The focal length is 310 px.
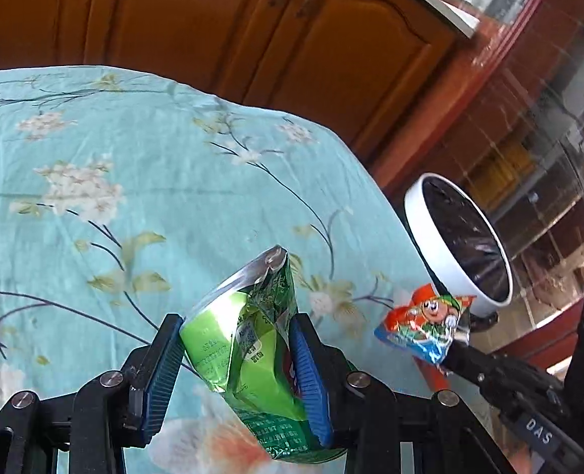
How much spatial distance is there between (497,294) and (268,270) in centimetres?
40.7

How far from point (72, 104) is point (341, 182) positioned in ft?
1.108

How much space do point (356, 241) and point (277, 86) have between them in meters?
0.647

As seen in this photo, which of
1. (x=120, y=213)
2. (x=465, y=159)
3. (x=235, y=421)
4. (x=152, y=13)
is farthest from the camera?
(x=465, y=159)

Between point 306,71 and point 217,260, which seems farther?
point 306,71

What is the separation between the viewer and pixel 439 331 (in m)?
0.156

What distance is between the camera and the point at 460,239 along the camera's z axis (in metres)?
0.445

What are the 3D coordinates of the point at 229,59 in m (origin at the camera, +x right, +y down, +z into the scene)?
(-0.140, -0.452, 0.686)

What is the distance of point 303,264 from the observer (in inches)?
9.19

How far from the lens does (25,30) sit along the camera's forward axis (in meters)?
0.443

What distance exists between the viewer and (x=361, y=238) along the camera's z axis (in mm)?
286

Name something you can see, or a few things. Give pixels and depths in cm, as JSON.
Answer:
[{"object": "crumpled green pouch", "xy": [250, 356], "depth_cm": 9.0}]

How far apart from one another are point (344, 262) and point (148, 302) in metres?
0.158

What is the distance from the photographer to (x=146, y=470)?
4.23 inches

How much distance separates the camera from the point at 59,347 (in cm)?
11.9

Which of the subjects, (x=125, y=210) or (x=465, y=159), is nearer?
(x=125, y=210)

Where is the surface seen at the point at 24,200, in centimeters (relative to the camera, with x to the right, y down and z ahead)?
(-17.4, -2.6, 14.9)

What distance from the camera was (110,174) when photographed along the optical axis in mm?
195
